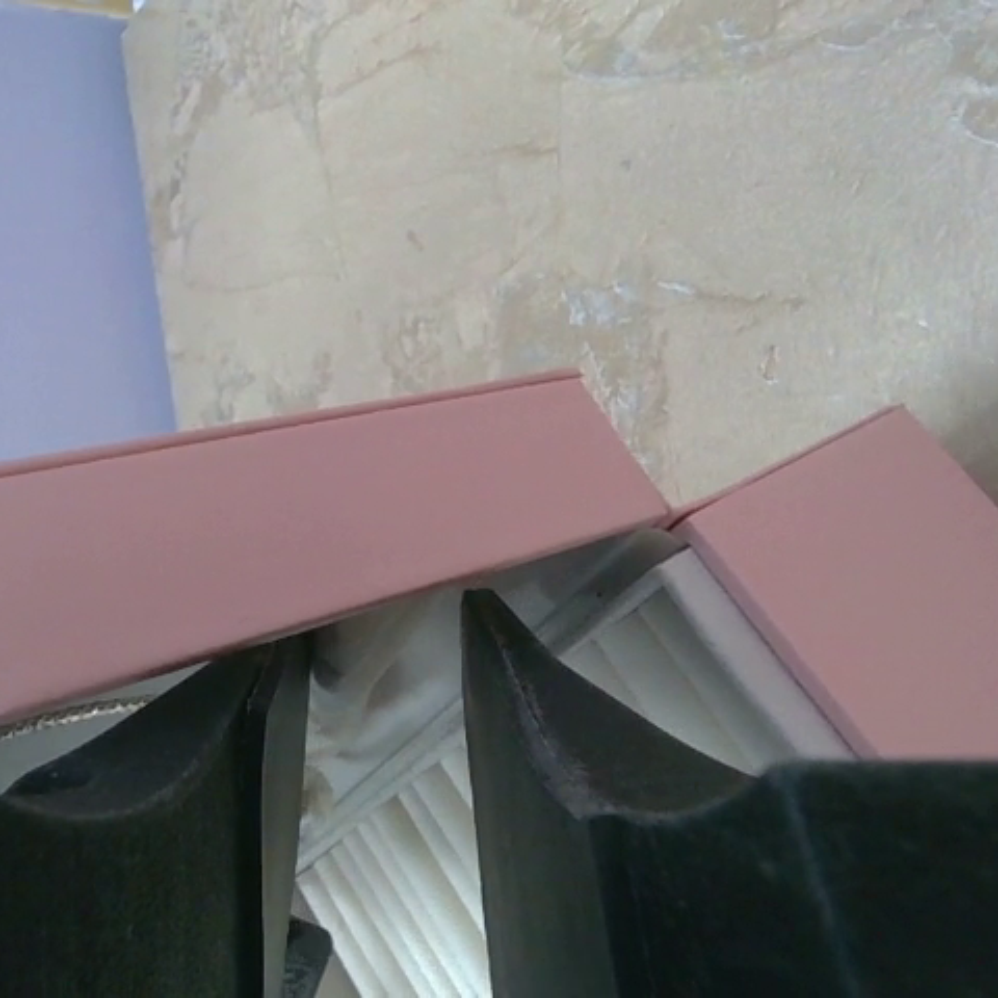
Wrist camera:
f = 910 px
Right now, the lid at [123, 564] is 0.05 meters from the gripper tips.
